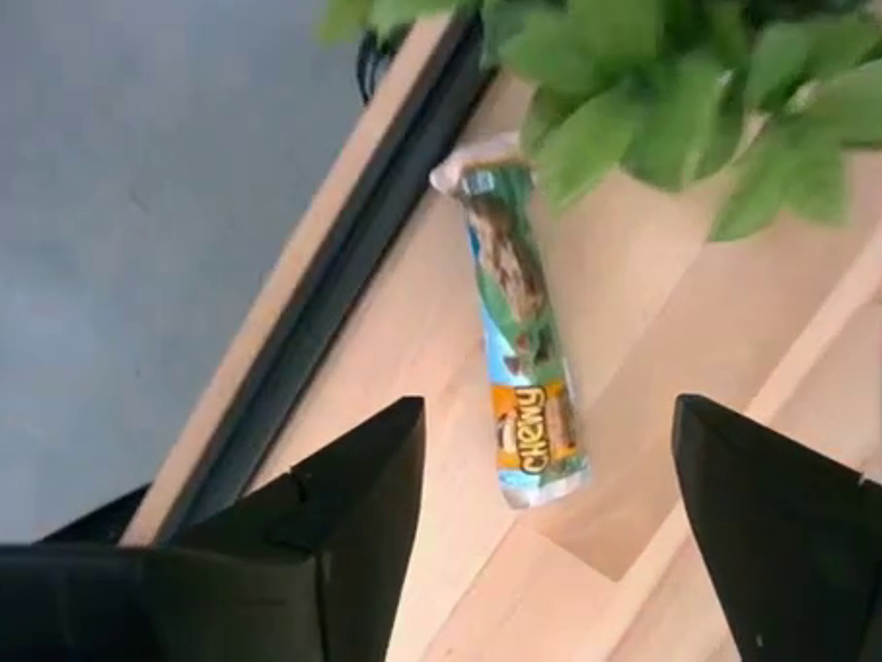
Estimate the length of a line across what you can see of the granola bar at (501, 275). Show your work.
Physical span: about 13.2 cm
Edge pixels: (472, 145), (553, 500)
Apparent span = sqrt((553 - 472)^2 + (500 - 145)^2) = 364 px
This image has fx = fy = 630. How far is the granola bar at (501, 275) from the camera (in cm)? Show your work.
Distance = focal length * physical span / apparent span = 630 * 13.2 / 364 = 22.8 cm
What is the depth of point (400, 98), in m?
0.231
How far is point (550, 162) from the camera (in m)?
0.120
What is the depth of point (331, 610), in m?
0.064
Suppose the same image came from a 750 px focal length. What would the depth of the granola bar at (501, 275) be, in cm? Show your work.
Distance = focal length * physical span / apparent span = 750 * 13.2 / 364 = 27.2 cm
